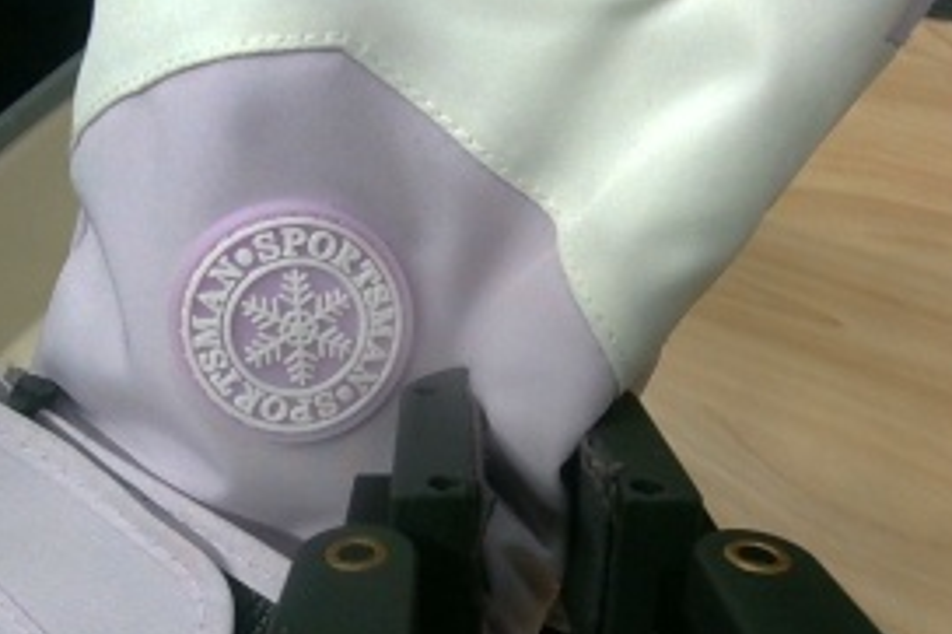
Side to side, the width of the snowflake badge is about 27 millimetres.
